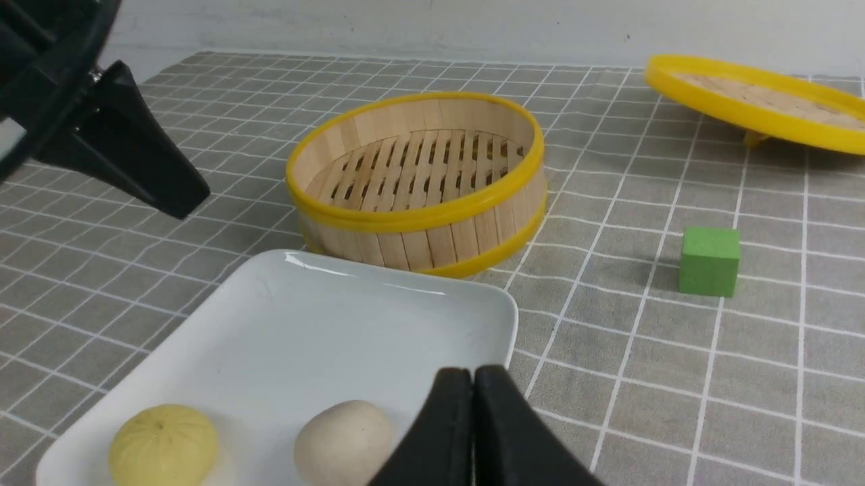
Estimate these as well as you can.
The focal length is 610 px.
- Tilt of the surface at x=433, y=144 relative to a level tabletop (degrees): 5
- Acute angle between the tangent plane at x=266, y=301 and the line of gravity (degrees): 67
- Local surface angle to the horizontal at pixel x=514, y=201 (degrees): 89
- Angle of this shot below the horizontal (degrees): 35
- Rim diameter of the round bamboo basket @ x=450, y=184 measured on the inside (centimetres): 21.0
